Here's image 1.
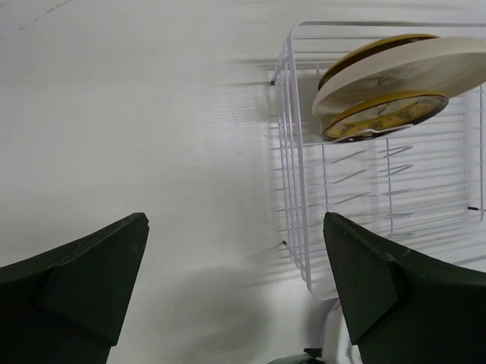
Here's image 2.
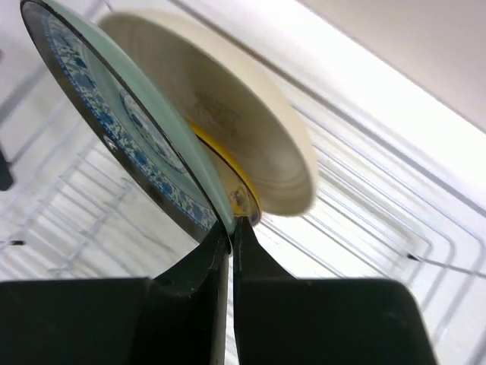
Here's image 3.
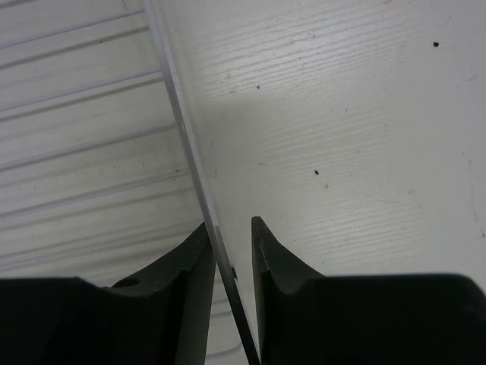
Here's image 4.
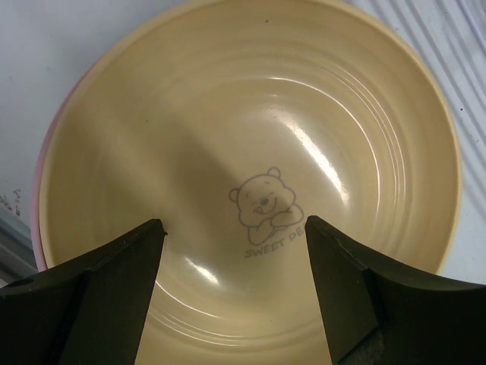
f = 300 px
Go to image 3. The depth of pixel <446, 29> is 180 millimetres.
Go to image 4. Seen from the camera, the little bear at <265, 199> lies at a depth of 172 millimetres.
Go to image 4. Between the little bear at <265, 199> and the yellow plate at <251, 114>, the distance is 48 millimetres.
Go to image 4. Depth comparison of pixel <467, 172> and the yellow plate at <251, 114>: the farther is pixel <467, 172>.
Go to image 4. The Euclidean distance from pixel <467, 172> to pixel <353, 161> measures 112 millimetres.
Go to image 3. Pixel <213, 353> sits 238 millimetres from the camera.
